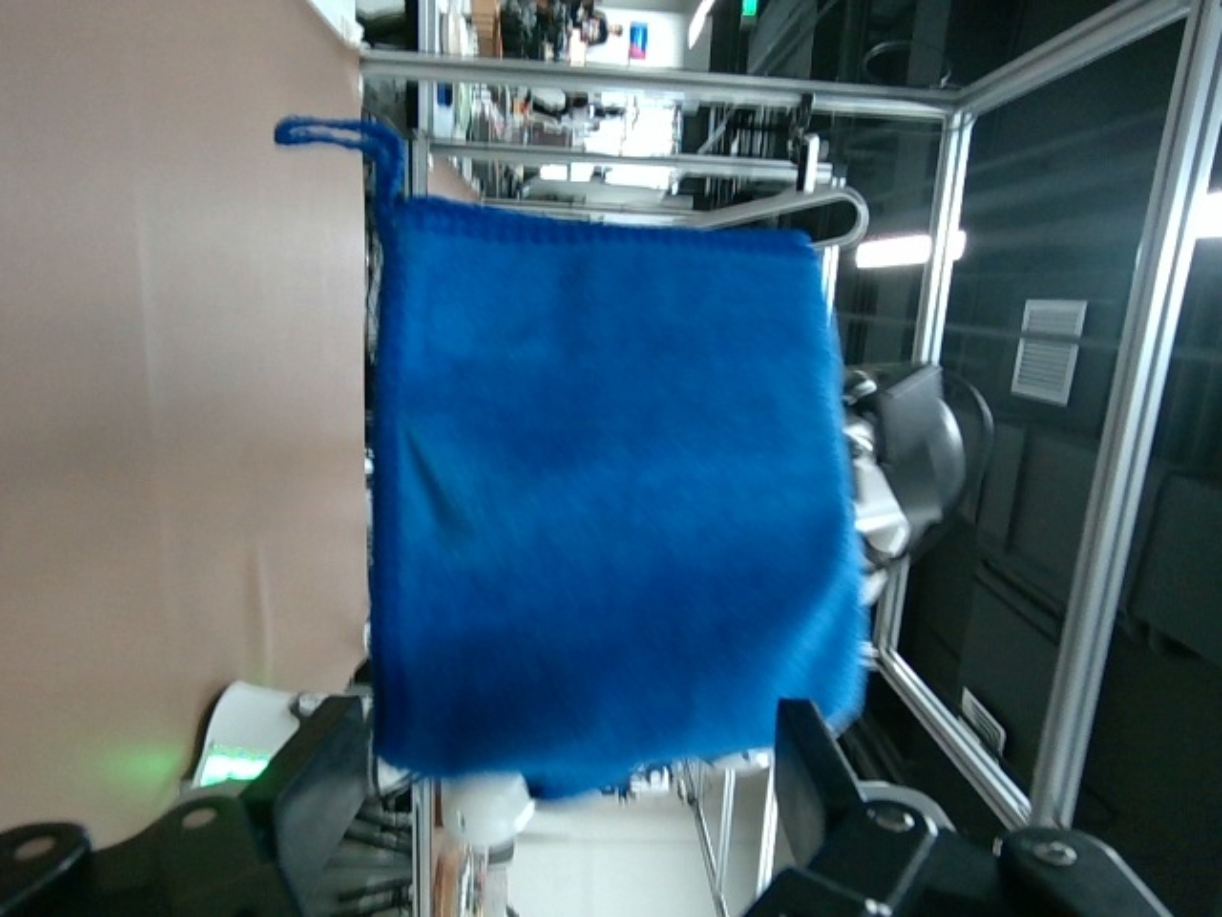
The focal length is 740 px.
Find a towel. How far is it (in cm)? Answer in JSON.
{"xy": [617, 564], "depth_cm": 15.8}
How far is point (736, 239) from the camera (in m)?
0.18
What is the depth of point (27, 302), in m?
0.57
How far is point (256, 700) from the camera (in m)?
0.91
